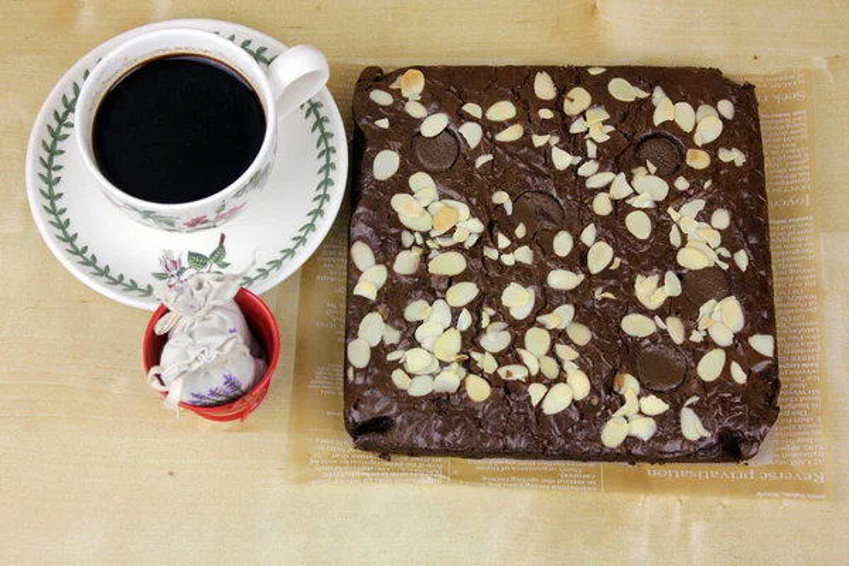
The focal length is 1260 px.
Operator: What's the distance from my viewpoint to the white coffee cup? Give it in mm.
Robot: 586 millimeters
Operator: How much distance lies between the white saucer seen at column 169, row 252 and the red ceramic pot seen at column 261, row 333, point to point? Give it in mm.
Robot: 62 millimeters
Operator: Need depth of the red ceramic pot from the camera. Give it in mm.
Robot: 625 millimeters
